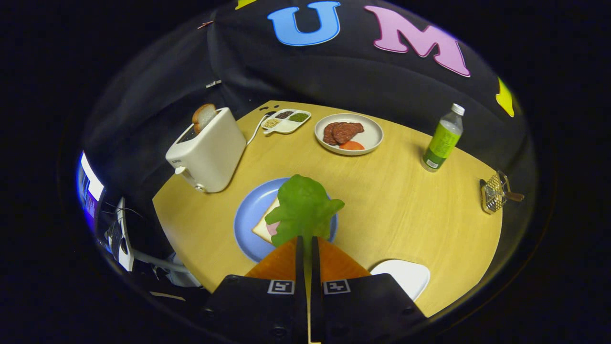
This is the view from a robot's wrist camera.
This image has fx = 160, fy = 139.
camera-nearest of pixel [341, 227] and pixel [365, 71] - Pixel [341, 227].
depth diff the blue plate at [248, 219] - pixel [285, 269] - 20.8 cm.
range to pixel [265, 65] - 54.6 cm.
pixel [332, 174] z-depth - 36.4 cm.
pixel [267, 160] depth value - 42.2 cm.
